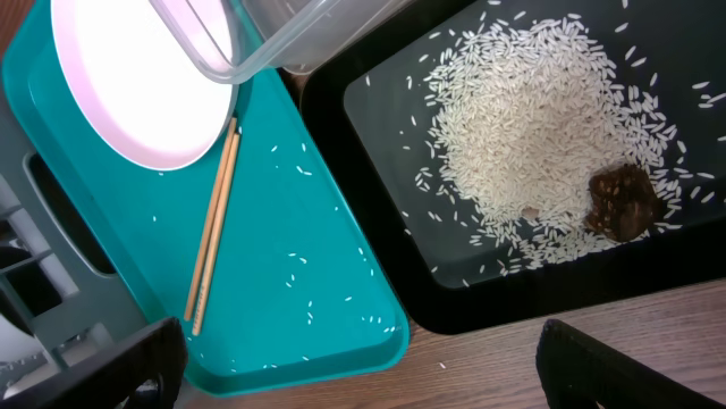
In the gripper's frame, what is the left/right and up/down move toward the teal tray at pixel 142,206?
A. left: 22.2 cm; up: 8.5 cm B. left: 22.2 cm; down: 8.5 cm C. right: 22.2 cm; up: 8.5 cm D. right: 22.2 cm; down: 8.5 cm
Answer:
B
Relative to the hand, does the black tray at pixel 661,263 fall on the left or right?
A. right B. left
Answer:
A
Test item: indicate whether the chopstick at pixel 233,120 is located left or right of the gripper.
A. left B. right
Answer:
A
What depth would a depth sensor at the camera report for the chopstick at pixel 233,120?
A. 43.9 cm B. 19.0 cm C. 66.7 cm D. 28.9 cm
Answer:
D
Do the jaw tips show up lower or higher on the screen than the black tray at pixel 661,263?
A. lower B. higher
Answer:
A
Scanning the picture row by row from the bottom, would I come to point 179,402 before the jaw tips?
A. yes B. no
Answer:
A
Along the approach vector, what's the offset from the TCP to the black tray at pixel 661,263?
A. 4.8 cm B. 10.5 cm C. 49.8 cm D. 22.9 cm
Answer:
B
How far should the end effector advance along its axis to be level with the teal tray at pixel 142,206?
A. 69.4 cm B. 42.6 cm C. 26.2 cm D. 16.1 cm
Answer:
C
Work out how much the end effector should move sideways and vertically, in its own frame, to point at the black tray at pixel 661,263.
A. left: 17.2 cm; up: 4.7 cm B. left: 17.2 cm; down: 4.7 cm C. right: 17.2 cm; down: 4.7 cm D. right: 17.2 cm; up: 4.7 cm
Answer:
C
